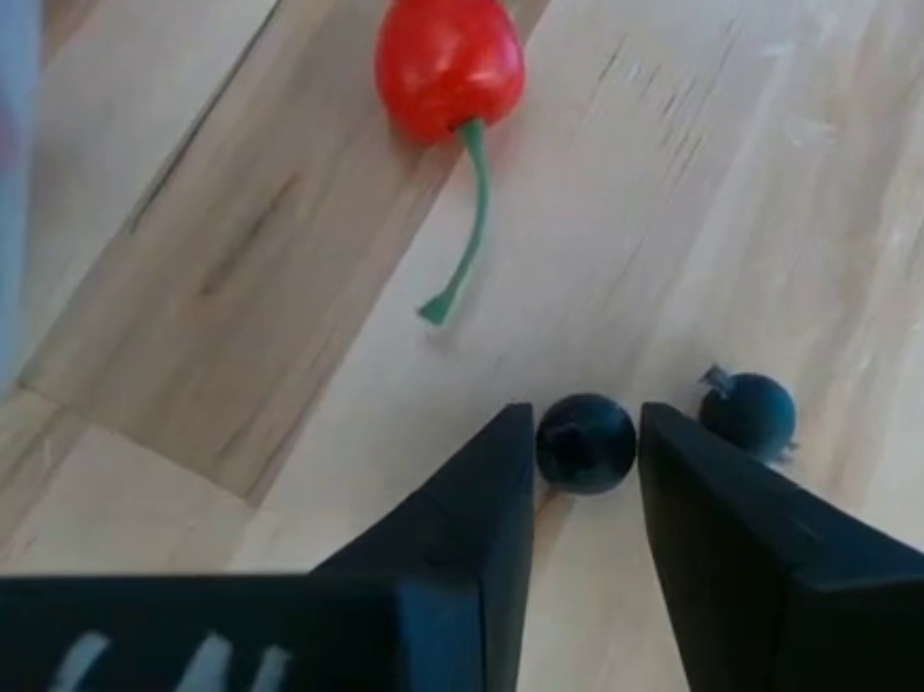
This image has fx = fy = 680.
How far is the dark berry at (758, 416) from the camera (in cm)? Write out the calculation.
True span ~ 1.4 cm
Edge pixels: (709, 391), (794, 434)
Span in the image = sqrt((794 - 709)**2 + (434 - 391)**2) = 95 px
Distance = focal length * true span / span in the image = 680 * 1.4 / 95 = 10.0 cm
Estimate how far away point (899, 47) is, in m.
0.130
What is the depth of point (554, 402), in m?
0.112
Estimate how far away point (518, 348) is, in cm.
11.4
